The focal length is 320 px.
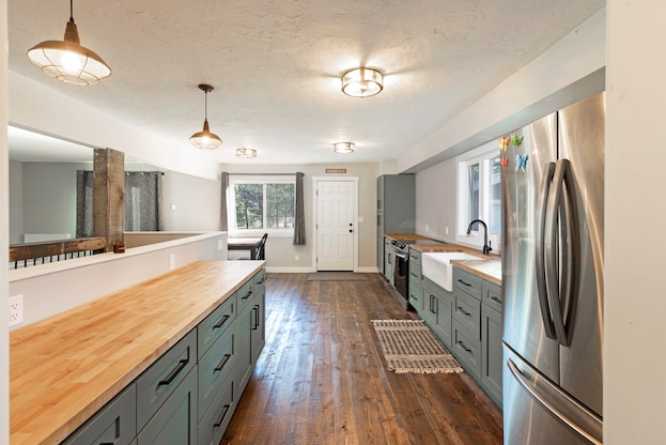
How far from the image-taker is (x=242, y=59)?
6.99ft

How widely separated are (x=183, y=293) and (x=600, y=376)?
77.6 inches

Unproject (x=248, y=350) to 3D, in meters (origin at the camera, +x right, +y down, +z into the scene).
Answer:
(-0.62, 0.93, 2.31)

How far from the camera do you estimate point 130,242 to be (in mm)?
4530

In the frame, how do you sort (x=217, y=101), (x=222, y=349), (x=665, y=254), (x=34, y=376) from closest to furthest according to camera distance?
(x=665, y=254) < (x=34, y=376) < (x=222, y=349) < (x=217, y=101)

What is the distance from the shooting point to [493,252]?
11.2 feet

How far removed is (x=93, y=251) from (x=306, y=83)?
232 centimetres

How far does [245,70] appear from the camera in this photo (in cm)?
229

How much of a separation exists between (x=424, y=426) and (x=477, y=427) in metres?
0.32

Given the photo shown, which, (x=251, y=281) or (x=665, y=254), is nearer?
(x=665, y=254)

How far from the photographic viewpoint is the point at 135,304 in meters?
1.68

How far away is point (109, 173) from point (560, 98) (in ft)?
11.8

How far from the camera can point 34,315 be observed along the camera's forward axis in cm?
147

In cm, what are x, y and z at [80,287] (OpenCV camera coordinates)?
(-139, 36, 174)

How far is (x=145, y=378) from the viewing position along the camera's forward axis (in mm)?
1020

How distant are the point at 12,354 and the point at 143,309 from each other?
0.52 meters

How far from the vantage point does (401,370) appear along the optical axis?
2.67 meters

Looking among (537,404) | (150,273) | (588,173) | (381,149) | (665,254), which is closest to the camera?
(665,254)

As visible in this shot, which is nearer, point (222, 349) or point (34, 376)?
point (34, 376)

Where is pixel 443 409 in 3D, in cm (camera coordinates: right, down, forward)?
(75, 127, 216)

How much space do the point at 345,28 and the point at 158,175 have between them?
605 cm

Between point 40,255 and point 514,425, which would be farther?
point 40,255

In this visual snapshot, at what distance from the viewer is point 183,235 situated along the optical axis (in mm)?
4129
